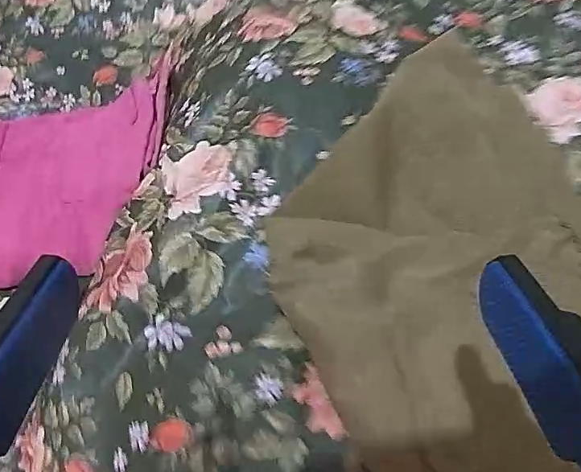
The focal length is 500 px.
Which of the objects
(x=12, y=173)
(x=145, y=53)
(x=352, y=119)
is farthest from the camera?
(x=145, y=53)

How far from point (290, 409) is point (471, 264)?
113mm

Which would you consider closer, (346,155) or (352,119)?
(346,155)

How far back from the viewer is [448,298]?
22.5 centimetres

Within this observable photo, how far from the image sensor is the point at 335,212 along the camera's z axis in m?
0.265

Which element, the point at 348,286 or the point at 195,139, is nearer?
the point at 348,286

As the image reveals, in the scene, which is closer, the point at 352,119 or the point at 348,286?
the point at 348,286

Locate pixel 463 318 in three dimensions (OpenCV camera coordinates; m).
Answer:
(0.077, 0.040, 0.215)

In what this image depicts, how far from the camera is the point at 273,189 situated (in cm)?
29.0

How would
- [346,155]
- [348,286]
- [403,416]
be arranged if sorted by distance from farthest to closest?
[346,155] > [348,286] > [403,416]

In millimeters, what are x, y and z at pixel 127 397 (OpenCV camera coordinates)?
(-86, 91, 250)

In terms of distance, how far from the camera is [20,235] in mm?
380

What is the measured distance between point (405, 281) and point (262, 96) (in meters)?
0.152

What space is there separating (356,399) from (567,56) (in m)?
0.298

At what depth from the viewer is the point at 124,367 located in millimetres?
259

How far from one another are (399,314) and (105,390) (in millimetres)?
163

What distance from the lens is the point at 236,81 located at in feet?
1.052

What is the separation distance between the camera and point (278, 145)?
0.295 m

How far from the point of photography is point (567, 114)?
307 mm

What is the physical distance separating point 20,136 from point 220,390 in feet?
1.073

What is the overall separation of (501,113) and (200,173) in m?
0.191

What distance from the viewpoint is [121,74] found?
18.97 inches

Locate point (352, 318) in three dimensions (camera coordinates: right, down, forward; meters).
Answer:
(0.028, 0.038, 0.223)
